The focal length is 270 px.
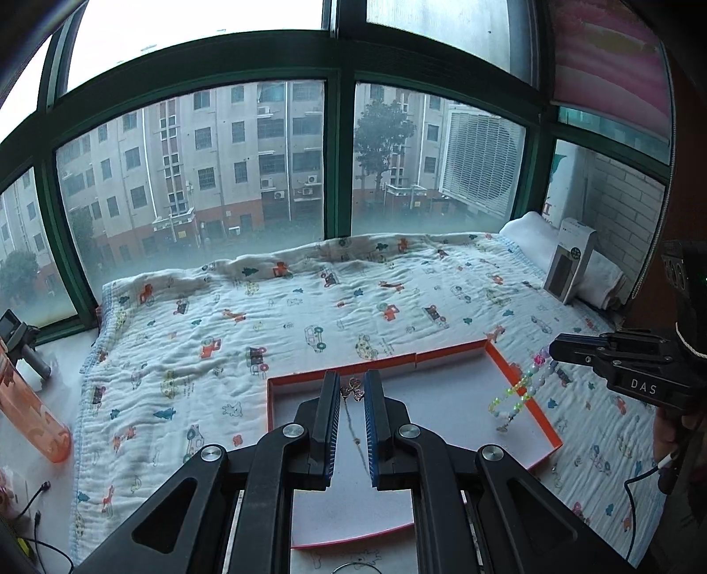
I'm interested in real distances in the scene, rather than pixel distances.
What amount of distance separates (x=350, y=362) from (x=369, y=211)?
0.364m

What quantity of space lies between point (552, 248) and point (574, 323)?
25.0 centimetres

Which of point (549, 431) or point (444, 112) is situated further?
point (444, 112)

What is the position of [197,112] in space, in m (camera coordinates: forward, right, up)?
(0.327, -0.277, 0.345)

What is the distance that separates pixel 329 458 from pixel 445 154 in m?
0.685

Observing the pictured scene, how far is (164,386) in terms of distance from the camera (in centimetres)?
29.9

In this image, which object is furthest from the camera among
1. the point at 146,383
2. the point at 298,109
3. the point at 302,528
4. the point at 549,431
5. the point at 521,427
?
the point at 298,109

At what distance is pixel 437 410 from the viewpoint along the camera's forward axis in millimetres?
301

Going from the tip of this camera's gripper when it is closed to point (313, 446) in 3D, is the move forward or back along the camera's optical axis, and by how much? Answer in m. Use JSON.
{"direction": "back", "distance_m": 0.060}

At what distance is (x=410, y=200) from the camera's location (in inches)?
23.84

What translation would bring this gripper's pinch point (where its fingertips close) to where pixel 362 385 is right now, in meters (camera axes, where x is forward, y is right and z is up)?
(0.199, 0.010, -0.063)

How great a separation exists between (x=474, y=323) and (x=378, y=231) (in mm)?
315

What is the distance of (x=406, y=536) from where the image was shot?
182 mm

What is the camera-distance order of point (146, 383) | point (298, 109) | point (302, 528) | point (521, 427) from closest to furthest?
point (302, 528) → point (521, 427) → point (146, 383) → point (298, 109)

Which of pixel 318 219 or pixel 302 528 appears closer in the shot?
pixel 302 528

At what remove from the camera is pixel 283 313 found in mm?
435

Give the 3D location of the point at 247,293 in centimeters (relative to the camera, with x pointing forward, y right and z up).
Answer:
(46.7, -19.3, 2.4)

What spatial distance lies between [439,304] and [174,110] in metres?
0.608

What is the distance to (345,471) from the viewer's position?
24.0 cm

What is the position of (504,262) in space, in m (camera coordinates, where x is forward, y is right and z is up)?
(0.611, 0.384, 0.114)

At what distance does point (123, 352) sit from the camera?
1.085 ft

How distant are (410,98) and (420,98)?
0.086 ft

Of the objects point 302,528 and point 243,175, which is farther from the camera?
point 243,175

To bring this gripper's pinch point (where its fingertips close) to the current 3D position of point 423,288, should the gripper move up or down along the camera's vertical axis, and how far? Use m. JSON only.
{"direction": "up", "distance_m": 0.072}

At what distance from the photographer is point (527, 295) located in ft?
1.677

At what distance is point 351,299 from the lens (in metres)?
0.470

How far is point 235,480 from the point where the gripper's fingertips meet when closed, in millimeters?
80
